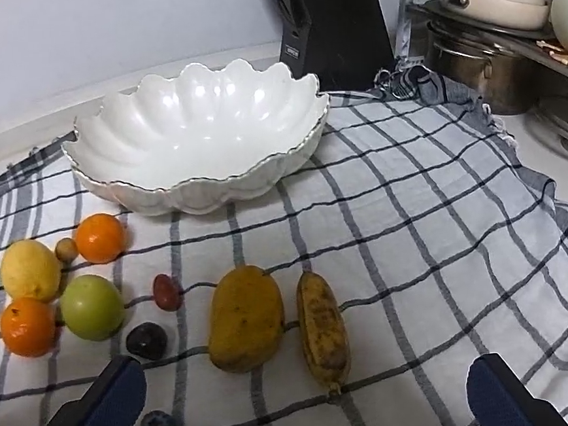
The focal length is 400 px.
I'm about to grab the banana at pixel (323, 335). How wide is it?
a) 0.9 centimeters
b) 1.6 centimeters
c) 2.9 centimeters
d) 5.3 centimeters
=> c
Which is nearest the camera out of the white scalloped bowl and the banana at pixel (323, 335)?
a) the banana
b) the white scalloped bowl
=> a
